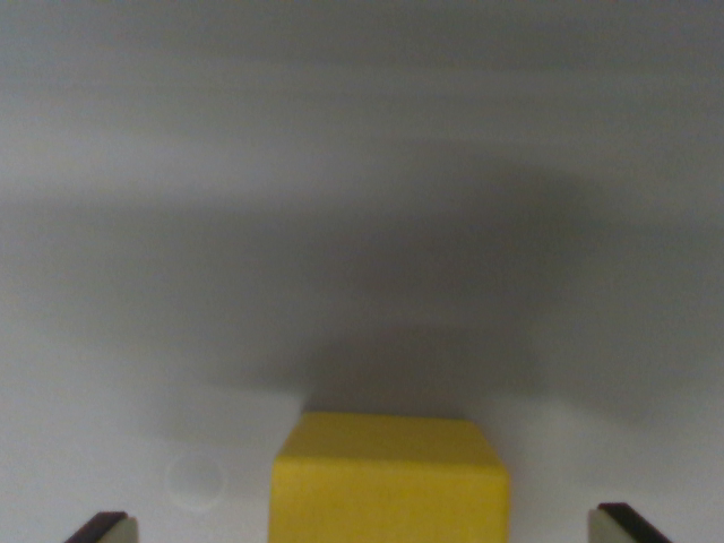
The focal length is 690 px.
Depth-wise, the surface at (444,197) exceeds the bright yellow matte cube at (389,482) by 4 cm.
